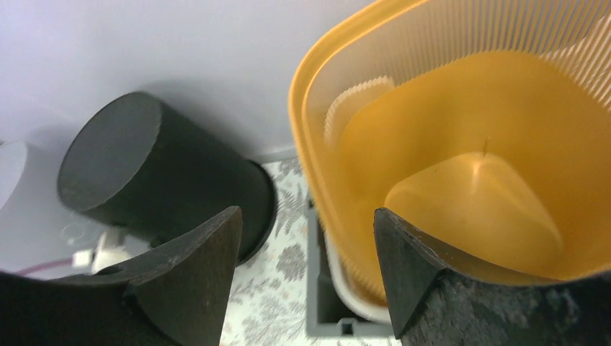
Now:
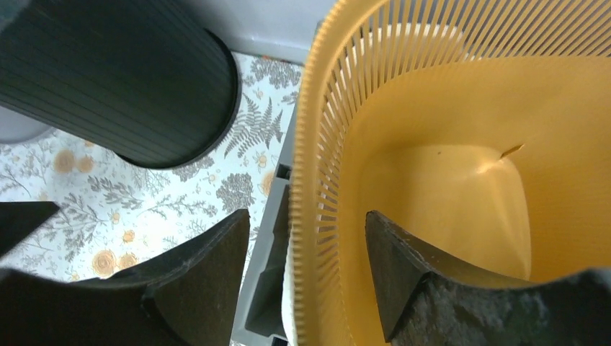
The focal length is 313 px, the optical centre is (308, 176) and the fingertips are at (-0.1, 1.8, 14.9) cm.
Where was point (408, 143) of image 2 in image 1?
[405, 170]
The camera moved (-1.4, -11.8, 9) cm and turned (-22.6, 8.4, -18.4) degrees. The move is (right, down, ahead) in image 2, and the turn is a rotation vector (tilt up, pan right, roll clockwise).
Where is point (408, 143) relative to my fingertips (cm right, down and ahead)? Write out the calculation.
Match in image 1: (405, 170)
Lens distortion: small
Without the rotation = (405, 170) rotated by (22.6, -8.4, 18.4) degrees = (379, 69)
Shift in y = 69 − 143 = -74 px
Pixels from centre = 69 − 176 = -107 px
Depth = (focal length × move down − pixels from centre × move ahead) / shift = (313 × (-11.8) − (-107) × 9) / (-74) = (-3693.4 − (-963)) / (-74) = -2730.4 / (-74) = 36.9 cm
Right of the camera = (x − centre x) × depth / focal length = (408 − 308) × 36.9 / 313 = 11.8 cm
Down from the camera = (y − centre y) × depth / focal length = (143 − 176) × 36.9 / 313 = -3.9 cm
Offset = (right, down, depth) − fingertips = (11.8, -3.9, 36.9) − (-0.1, 1.8, 14.9) = (11.9, -5.7, 22.0) cm
Would closing now pinch that exact spot? no
